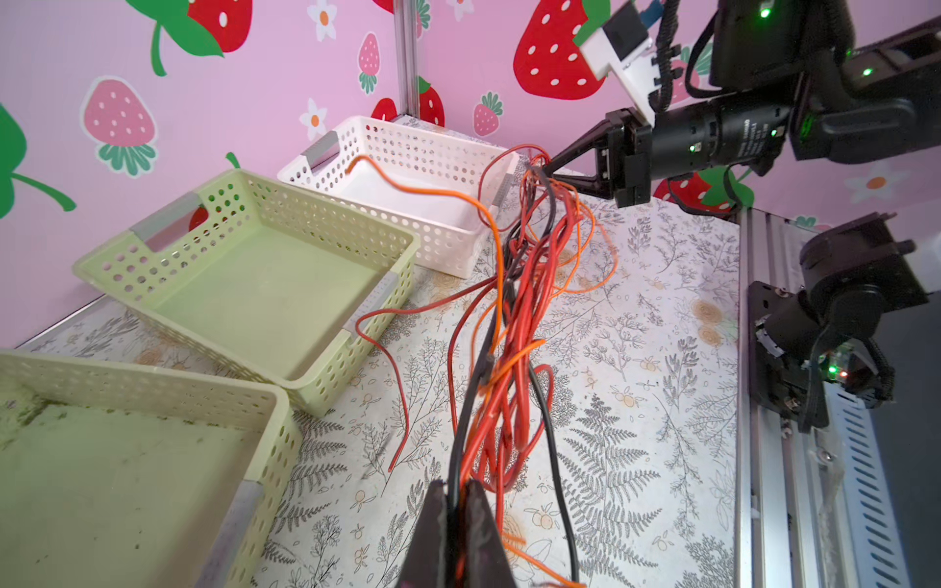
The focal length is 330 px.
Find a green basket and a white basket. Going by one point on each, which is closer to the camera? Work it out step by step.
Green basket: pixel (260, 288), depth ≈ 42.7 cm
White basket: pixel (426, 160), depth ≈ 57.4 cm
Depths: 42.7 < 57.4
Answer: green basket
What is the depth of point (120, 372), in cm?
26.9
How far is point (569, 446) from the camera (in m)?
0.33
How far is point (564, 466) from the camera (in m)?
0.32
